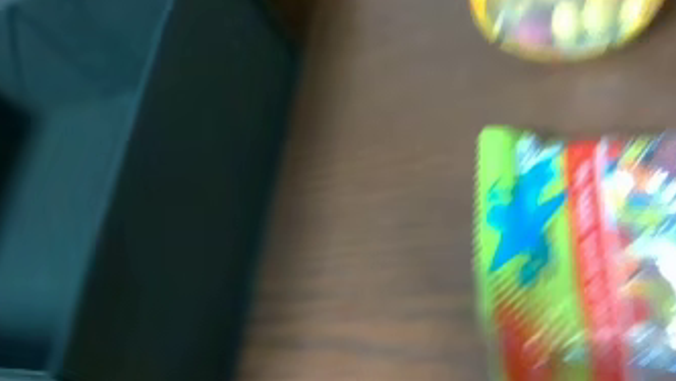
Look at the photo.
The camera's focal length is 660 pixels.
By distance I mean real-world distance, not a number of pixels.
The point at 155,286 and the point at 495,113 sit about 0.132 m from each other.
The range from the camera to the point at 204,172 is 0.239 m.
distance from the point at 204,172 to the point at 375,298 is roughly 0.076 m
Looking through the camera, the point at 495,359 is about 0.186 m away.
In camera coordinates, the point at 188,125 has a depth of 0.234 m.
